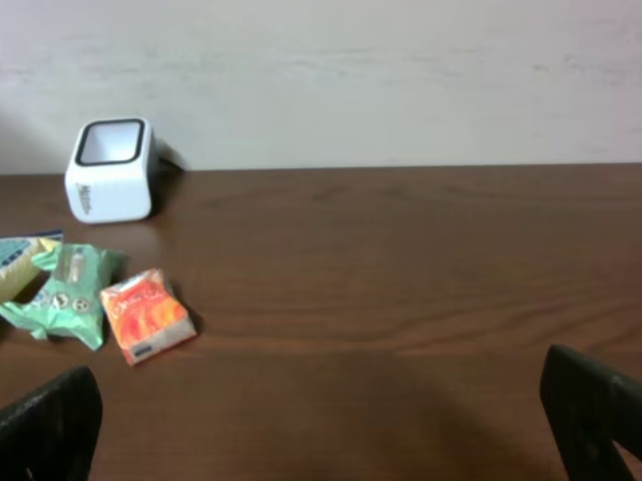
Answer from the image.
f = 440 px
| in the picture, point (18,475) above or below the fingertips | below |
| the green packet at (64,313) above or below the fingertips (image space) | above |
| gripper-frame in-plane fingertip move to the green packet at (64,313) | 18.5cm left, 11.5cm down |
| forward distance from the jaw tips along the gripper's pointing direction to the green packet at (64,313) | 19.9cm |
